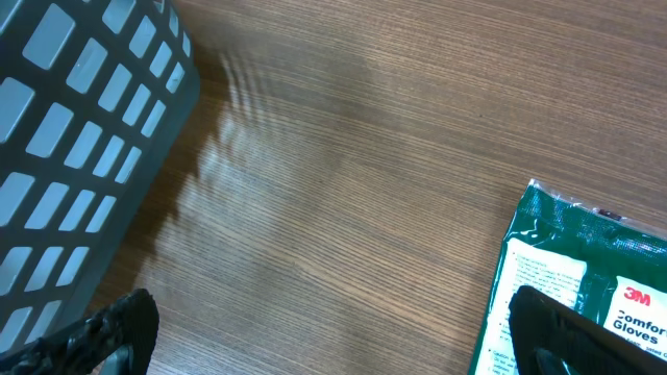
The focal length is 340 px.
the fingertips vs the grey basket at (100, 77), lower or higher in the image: lower
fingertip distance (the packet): 22.3 cm
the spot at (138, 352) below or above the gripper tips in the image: below
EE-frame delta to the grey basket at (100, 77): 12.6 cm left, 4.6 cm up, 11.8 cm forward
